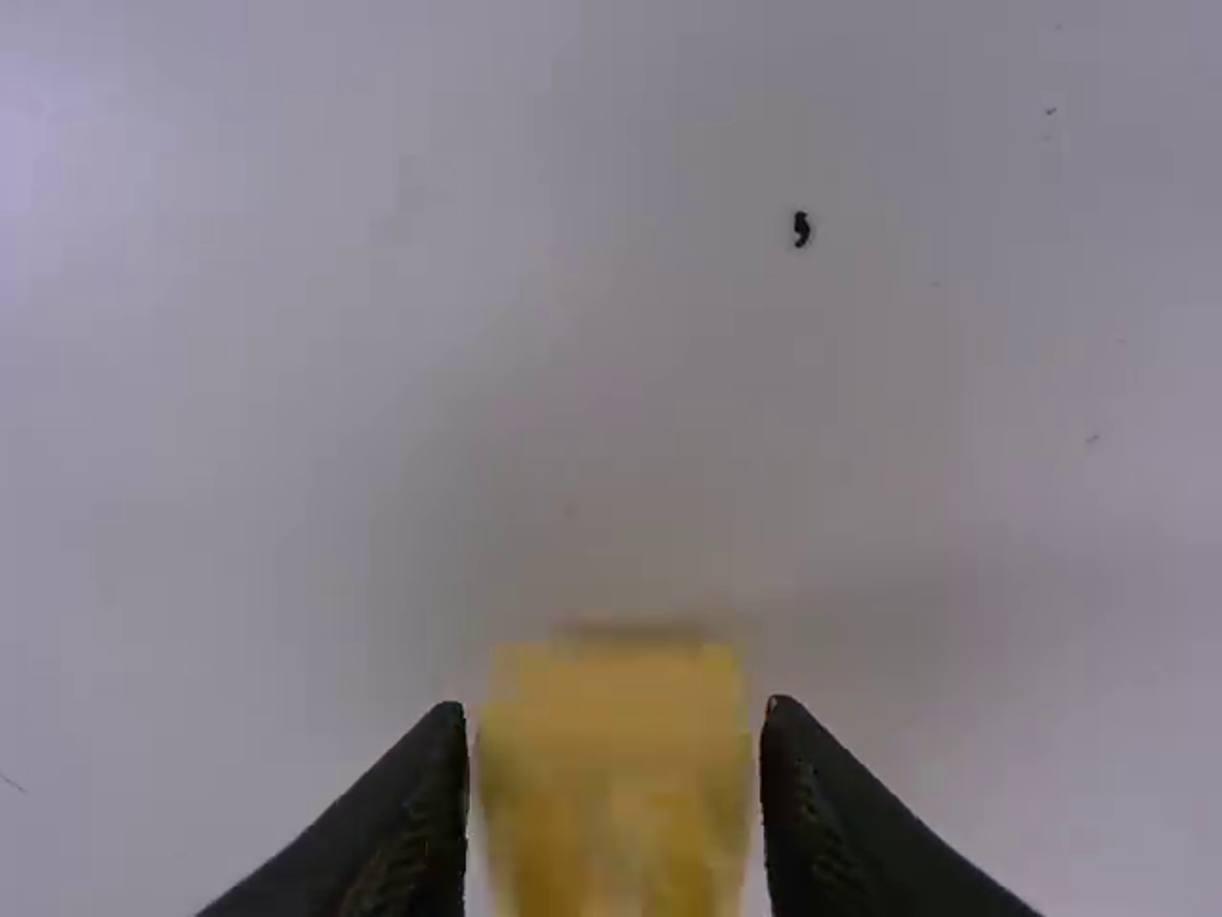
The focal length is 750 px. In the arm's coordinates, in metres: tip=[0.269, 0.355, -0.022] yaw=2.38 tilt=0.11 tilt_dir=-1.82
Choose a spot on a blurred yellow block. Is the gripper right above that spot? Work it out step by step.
Blurred yellow block: at (615, 782)
Going straight down, the gripper lands at: (618, 742)
Gap right in the image ≈ 0.000 m
Gap up in the image ≈ 0.006 m (measured in the arm's xy plane; from this camera angle, the point appears below the landing spot)
Image right, in the arm's axes = (cos(yaw), sin(yaw)) = (cos(2.38), sin(2.38)) = (-0.724, 0.690)
Image up, in the arm's axes = (-sin(yaw), cos(yaw)) = (-0.690, -0.724)
Move = gap right · image right + gap up · image up = 0.000 · (-0.724, 0.690) + 0.006 · (-0.690, -0.724) = (-0.004, -0.004) m
New position = tip + move = (0.269, 0.355) + (-0.004, -0.004) = (0.265, 0.351) m
Length of the move = √((-0.004)² + (-0.004)²) = 0.006 m
Lined up (within 0.02 m)? 0.006 < 0.02, so yes
